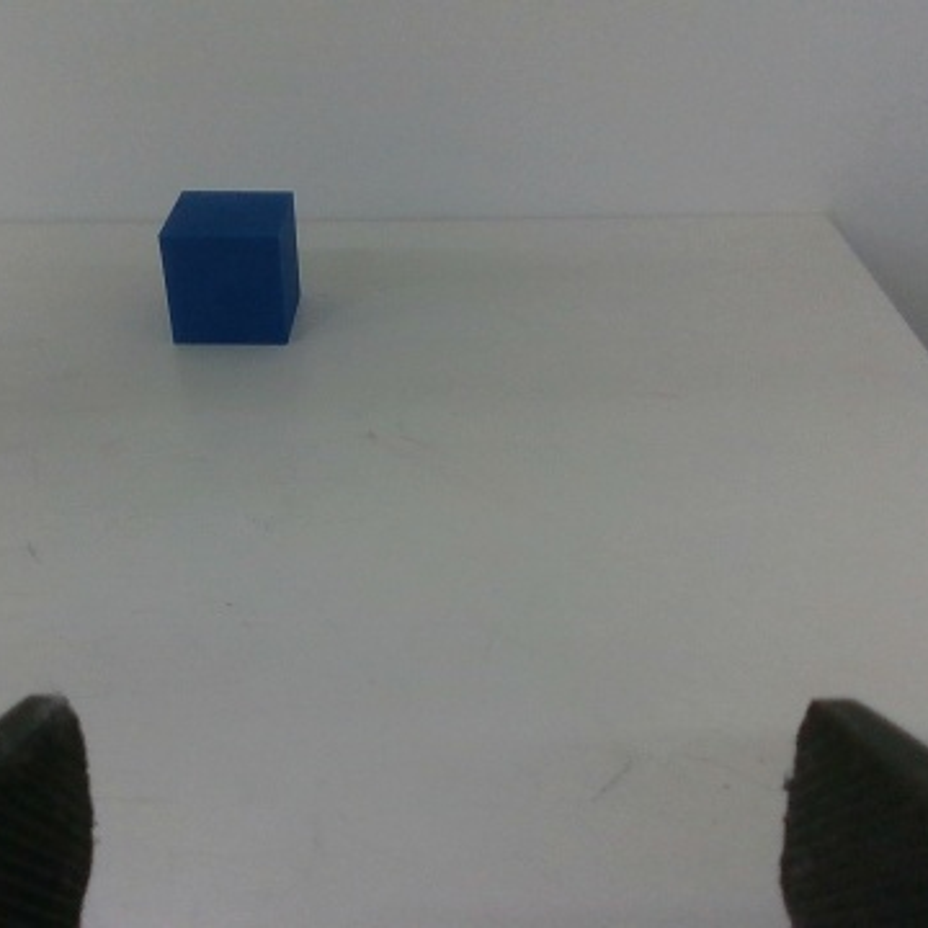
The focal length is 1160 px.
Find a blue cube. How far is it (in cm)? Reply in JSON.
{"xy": [228, 233], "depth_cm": 49.0}
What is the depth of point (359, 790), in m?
0.308
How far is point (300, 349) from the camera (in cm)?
51.7
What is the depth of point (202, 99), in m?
0.614
